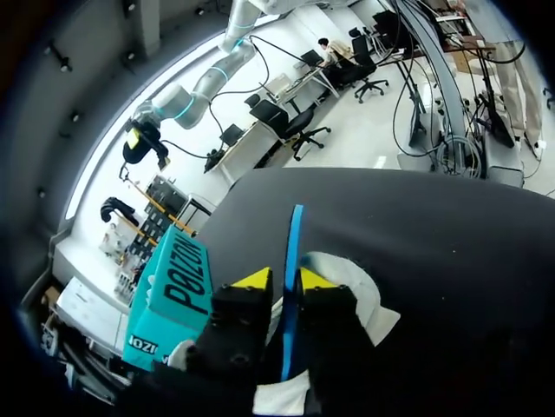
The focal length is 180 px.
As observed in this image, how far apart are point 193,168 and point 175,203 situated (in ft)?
2.313

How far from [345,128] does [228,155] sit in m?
1.666

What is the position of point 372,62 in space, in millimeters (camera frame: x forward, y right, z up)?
(1909, 1404, 2196)

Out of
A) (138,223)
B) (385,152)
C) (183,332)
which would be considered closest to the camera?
(183,332)

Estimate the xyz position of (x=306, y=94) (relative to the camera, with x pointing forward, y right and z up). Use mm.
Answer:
(3283, 521, 2289)

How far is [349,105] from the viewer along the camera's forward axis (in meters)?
2.480

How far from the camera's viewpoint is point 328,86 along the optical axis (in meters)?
2.986

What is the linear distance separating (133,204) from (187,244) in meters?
2.650

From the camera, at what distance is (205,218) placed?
293.5cm

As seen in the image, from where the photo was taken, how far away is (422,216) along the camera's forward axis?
0.182 metres

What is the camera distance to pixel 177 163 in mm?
2563

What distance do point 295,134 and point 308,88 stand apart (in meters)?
1.878

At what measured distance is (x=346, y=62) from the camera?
2.445 metres

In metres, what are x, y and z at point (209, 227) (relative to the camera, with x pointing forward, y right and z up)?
(0.765, -0.319, -0.099)

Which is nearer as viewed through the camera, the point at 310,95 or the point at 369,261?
the point at 369,261

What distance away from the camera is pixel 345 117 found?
2.318 m

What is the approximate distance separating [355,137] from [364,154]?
38.7cm

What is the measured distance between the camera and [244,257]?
16.20 inches

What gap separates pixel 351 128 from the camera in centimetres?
201.0

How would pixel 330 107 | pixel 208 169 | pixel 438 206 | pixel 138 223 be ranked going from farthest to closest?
pixel 330 107, pixel 208 169, pixel 138 223, pixel 438 206

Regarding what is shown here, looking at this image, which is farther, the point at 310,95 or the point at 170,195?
the point at 310,95

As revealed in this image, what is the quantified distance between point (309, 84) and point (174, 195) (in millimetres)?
3321

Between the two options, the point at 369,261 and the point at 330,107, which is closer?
the point at 369,261
